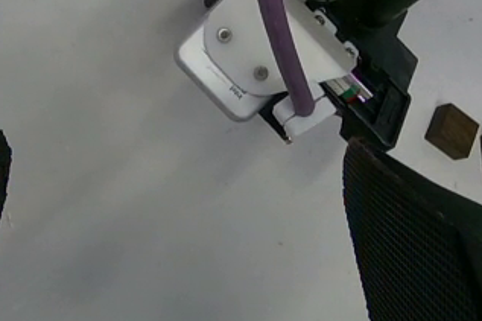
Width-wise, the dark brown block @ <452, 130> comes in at 3.2 cm.
